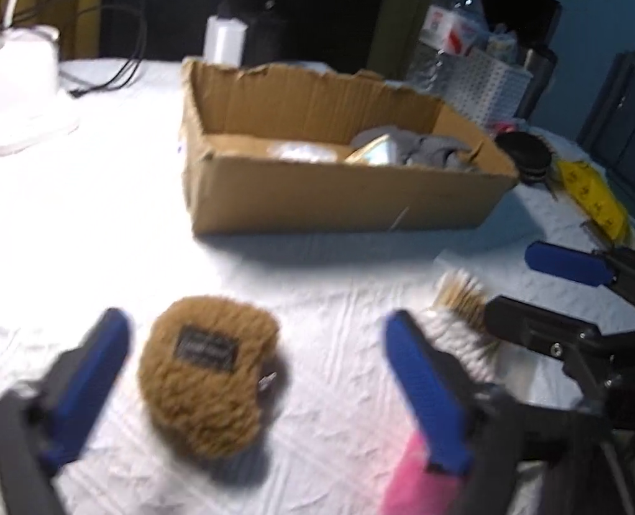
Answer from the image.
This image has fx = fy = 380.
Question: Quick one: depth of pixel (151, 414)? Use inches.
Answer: 5.2 in

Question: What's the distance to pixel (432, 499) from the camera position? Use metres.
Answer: 0.122 m

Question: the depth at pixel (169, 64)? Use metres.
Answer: 0.375 m

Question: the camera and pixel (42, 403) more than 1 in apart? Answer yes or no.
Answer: yes

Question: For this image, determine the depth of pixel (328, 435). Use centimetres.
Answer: 16.7 cm

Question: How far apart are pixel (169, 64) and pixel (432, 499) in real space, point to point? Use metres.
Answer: 0.459 m

